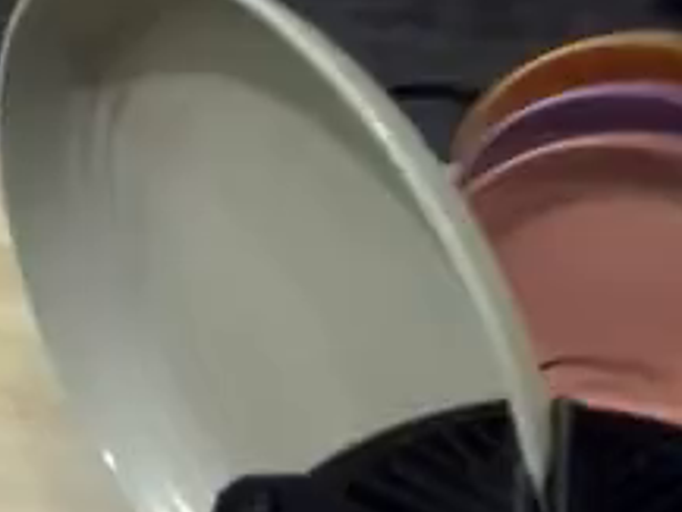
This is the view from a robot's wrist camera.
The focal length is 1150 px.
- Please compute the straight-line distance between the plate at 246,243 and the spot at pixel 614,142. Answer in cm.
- approx. 23 cm
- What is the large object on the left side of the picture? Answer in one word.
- Plate
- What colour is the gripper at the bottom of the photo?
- The gripper is black.
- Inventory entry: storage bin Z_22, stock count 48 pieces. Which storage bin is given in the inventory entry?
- The storage bin given is Z_22.
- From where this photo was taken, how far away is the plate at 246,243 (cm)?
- approx. 24 cm
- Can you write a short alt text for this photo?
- A close, slightly blurry view of a gripper at the edge of a large pale dish, with several colourful dishes behind it.
